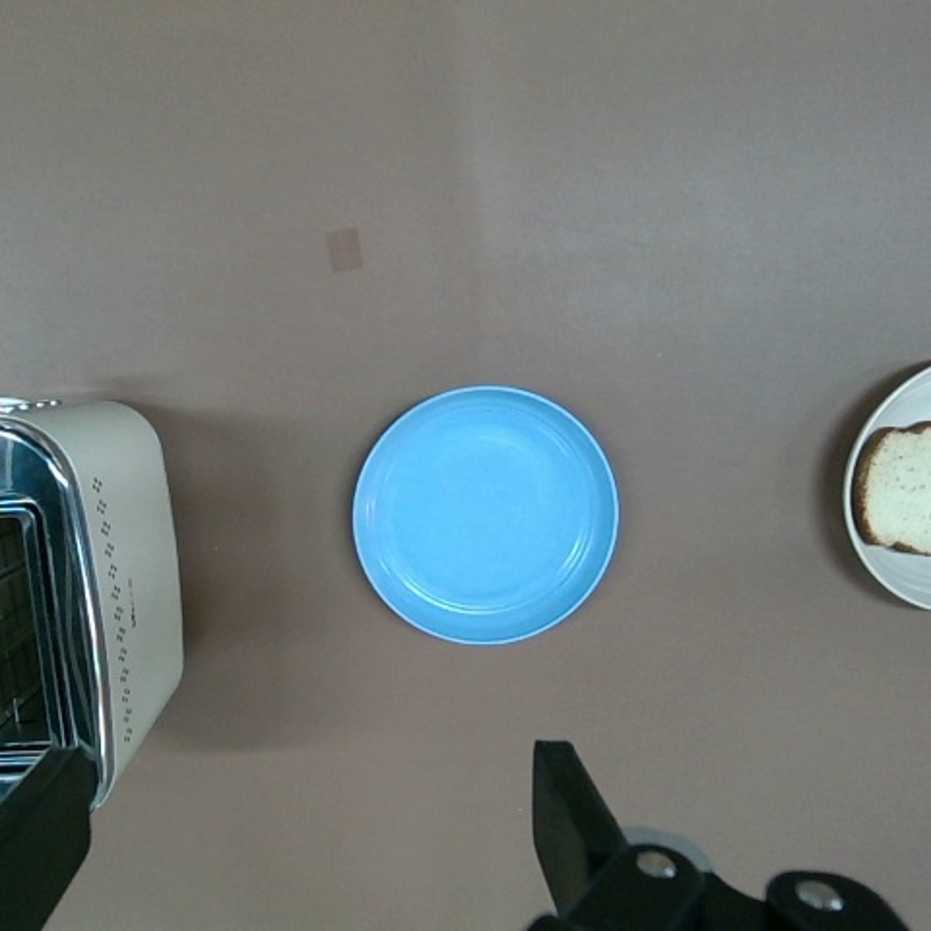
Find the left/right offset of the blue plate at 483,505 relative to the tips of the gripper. Approximately 10.2 cm right.
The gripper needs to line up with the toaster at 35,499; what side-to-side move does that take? 16.8 cm left to line up with the toaster at 35,499.
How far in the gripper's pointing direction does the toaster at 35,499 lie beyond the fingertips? The toaster at 35,499: 24.6 cm.
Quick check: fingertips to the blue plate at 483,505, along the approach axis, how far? Roughly 41.7 cm ahead of the tips.
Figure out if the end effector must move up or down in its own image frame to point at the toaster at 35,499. In the picture, up.
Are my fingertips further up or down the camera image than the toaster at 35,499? In the camera image, the fingertips appear further down.
